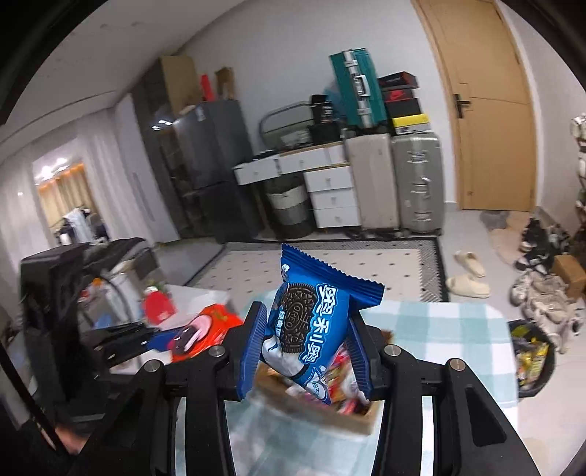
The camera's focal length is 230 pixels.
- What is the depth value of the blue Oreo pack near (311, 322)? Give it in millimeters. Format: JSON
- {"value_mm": 105}
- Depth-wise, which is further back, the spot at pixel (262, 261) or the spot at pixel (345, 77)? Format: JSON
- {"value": "spot at pixel (262, 261)"}
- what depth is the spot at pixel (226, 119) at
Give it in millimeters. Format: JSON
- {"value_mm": 2090}
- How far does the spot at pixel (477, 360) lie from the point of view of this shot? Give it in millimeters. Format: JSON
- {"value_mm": 328}
